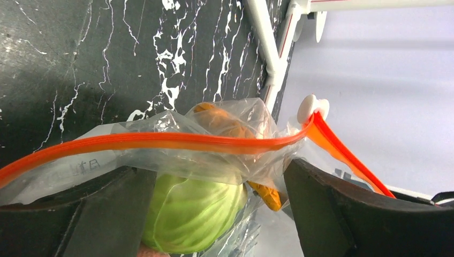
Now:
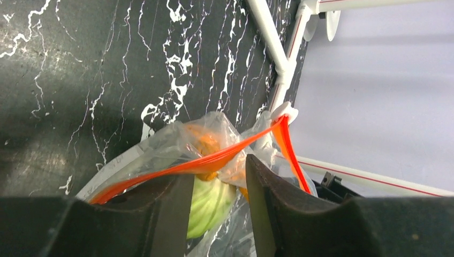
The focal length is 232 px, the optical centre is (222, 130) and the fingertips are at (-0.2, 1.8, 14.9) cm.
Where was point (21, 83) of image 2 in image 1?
out of view
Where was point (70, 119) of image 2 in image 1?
[29, 133]
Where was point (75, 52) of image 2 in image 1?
[36, 40]
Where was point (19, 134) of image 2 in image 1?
out of view
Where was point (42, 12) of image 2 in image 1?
out of view
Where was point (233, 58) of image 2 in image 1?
[227, 56]
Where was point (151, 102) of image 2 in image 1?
[138, 108]
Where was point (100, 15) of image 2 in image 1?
out of view
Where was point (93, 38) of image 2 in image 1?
[62, 22]
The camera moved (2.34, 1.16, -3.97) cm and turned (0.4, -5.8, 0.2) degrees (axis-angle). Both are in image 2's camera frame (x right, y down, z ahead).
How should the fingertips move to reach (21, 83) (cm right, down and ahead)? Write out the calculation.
Match in image 1: out of view, so can't triangulate
Depth ≈ 15.0 cm
Right of the camera ≈ -13.2 cm
Down from the camera ≈ -3.1 cm
From the fingertips = (right, down, depth) - fingertips = (-13.2, -3.1, 15.0) - (-0.2, 1.8, 14.9) = (-13.0, -4.9, 0.1) cm
Between the fingers? no
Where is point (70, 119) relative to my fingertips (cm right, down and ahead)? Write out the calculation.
Match in image 1: (29, 133)
Lens distortion: small
Without the rotation = (29, 133) rotated by (-0.4, 5.8, -0.2) degrees = (66, 135)
Parallax in y = 135 - 119 = 16 px
Pixels from centre = 135 - 130 = 5 px
Depth = (focal length × move down - pixels from centre × move ahead) / parallax = (232 × 1.16 - 5 × (-3.97)) / 16 = (269.12 - (-19.85)) / 16 = 288.97 / 16 = 18.1 cm
Right of the camera = (x - centre x) × depth / focal length = (70 - 222) × 18.1 / 232 = -11.9 cm
Down from the camera = (y - centre y) × depth / focal length = (119 - 130) × 18.1 / 232 = -0.9 cm
From the fingertips = (right, down, depth) - fingertips = (-11.9, -0.9, 18.1) - (-0.2, 1.8, 14.9) = (-11.7, -2.7, 3.2) cm
Between the fingers? no
